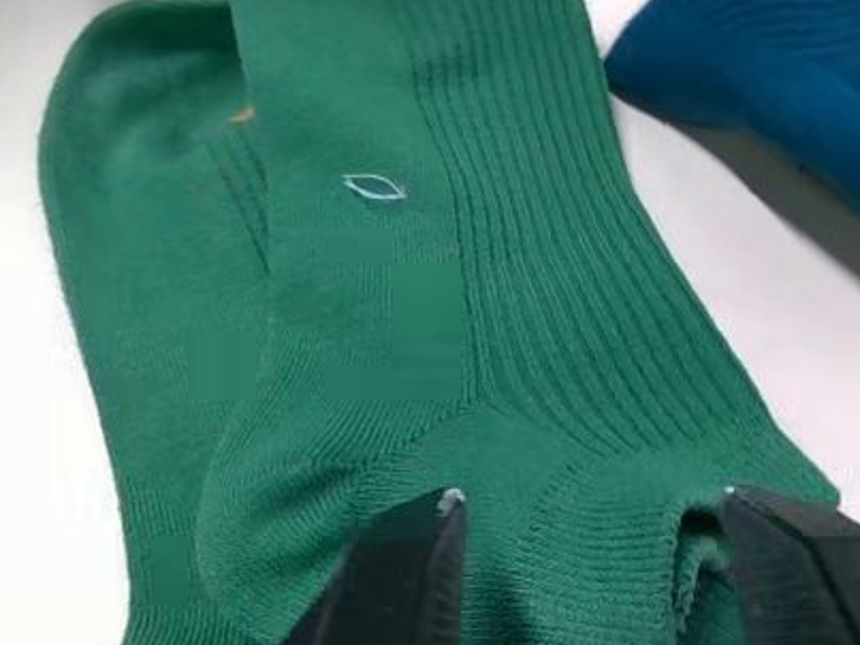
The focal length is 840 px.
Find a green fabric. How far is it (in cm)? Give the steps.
Location: (312, 353)
Endpoints: (111, 456), (765, 412)
Apparent size = sqrt((765 - 111)**2 + (456 - 412)**2) = 655 px
Physical size ~ 11.1 cm
Distance = focal length * physical size / apparent size = 840 * 11.1 / 655 = 14.2 cm
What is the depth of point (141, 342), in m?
0.15
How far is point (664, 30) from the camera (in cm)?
17.9
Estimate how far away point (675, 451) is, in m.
0.14
